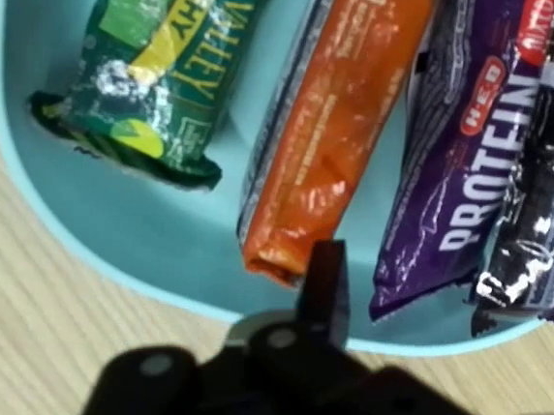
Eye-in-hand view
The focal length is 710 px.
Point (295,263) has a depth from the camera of 0.195 m.
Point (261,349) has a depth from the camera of 0.113 m.
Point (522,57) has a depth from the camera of 0.171 m.
